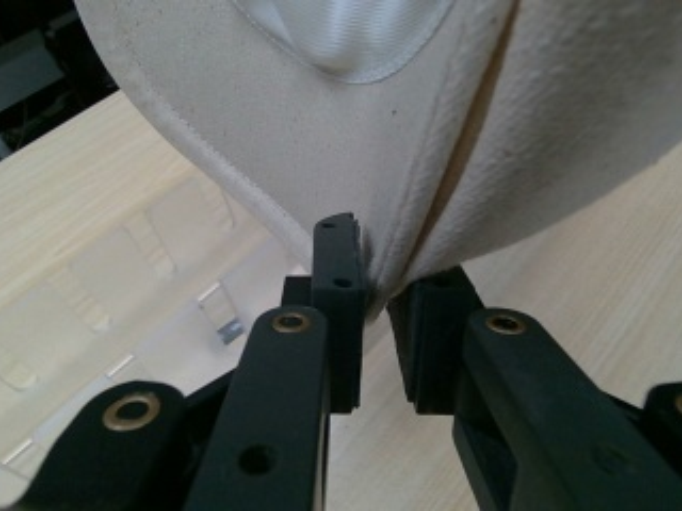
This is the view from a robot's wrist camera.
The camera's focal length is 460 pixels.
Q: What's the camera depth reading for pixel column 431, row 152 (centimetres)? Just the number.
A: 7.4
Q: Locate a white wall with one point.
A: not in frame
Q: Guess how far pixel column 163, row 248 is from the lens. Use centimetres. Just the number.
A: 23.4
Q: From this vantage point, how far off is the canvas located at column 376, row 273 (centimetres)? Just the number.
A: 9.4
